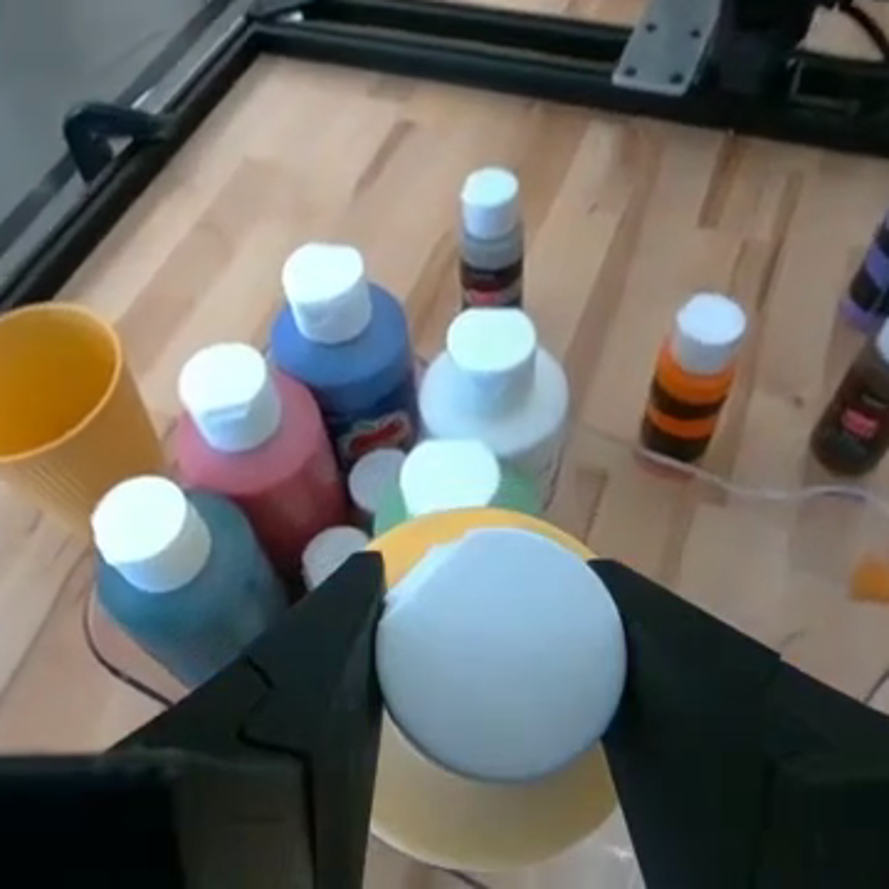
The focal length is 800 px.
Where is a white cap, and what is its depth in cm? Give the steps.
Position in the image: (418, 667)
Opposite edges: (501, 529), (501, 781)
Size in the image = 781 − 529 = 252 px
Real size ≈ 2.6 cm
Distance from the camera = focal length × real size / size in the image = 800 × 2.6 / 252 = 8.3 cm
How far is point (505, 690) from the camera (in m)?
0.082
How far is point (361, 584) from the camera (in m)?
0.097
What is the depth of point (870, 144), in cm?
50.2
